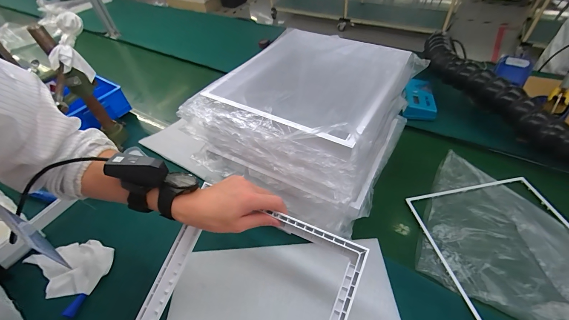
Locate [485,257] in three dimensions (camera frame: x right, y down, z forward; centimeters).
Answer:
(35.5, 17.2, 46.9)

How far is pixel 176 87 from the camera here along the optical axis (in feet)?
4.707

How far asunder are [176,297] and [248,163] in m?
0.264

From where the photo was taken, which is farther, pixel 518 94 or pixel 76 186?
pixel 518 94

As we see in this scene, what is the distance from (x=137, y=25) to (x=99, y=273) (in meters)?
1.799

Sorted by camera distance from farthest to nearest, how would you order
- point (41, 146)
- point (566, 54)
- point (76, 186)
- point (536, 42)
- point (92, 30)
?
point (536, 42) → point (92, 30) → point (566, 54) → point (76, 186) → point (41, 146)

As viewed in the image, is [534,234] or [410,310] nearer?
[410,310]

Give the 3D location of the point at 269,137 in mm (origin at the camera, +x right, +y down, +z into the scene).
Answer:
(-22, -33, 386)

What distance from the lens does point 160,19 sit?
5.640 ft

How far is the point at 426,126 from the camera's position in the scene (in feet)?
2.299

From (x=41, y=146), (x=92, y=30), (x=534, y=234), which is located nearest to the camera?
(x=41, y=146)

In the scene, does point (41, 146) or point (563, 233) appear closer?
point (41, 146)

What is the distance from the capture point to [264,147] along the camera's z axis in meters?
0.401

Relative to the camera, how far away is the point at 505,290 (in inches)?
16.84

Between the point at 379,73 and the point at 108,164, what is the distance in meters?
0.450

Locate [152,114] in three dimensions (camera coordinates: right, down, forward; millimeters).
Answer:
(-758, -261, 1527)

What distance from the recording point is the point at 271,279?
0.468 m

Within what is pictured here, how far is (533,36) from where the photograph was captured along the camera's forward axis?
6.546ft

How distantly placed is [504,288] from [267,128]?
0.461 m

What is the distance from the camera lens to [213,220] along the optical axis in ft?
1.167

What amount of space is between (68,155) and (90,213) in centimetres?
30.2

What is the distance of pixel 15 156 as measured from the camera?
299 mm

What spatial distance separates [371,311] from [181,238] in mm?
321
